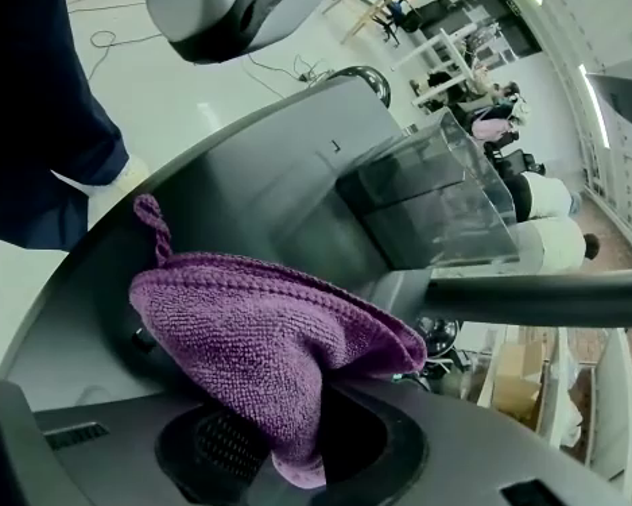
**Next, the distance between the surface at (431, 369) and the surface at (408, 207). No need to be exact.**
Around 1.31m.

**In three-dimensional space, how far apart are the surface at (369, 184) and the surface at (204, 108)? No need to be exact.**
Around 0.91m.

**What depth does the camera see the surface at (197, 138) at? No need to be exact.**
Around 0.66m.

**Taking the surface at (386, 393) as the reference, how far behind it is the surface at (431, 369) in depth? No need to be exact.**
Around 0.96m.

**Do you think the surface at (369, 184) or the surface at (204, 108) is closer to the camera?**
The surface at (369, 184).

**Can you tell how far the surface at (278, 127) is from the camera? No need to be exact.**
Around 0.13m.

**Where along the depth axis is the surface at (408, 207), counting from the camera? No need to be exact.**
Around 0.14m.

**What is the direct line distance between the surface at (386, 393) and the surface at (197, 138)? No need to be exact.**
Around 0.91m.

